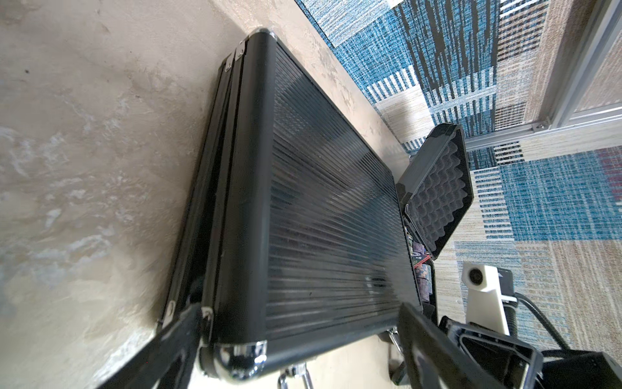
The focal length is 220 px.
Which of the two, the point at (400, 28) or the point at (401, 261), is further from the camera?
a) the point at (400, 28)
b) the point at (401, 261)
a)
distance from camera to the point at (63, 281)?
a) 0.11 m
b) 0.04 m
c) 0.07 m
a)
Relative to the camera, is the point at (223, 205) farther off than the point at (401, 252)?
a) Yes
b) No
b)
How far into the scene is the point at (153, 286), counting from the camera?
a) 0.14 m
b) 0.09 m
a)
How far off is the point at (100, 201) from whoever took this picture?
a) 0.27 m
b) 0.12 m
b)
